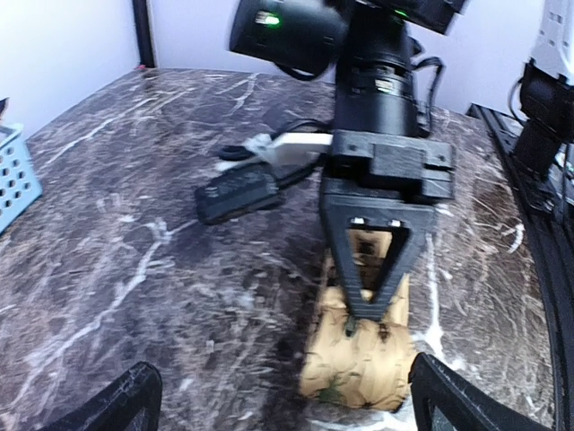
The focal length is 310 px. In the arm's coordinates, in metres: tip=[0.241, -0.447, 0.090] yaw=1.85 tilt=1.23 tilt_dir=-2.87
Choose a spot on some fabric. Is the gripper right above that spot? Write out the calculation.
Fabric: at (360, 370)
Going straight down, the gripper lands at: (281, 417)
Error right in the image ≈ 0.036 m
Error up in the image ≈ 0.015 m
Image right, in the arm's axes = (cos(yaw), sin(yaw)) = (cos(1.85), sin(1.85)) = (-0.276, 0.961)
Image up, in the arm's axes = (-sin(yaw), cos(yaw)) = (-0.961, -0.276)
Move = error right * image right + error up * image up = 0.036 * (-0.276, 0.961) + 0.015 * (-0.961, -0.276) = (-0.024, 0.030) m
New position = tip + move = (0.241, -0.447) + (-0.024, 0.030) = (0.217, -0.417) m
Length of the move = sqrt((-0.024)^2 + 0.030^2) = 0.038 m
Lined up (within 0.02 m)? 0.038 >= 0.02, so no
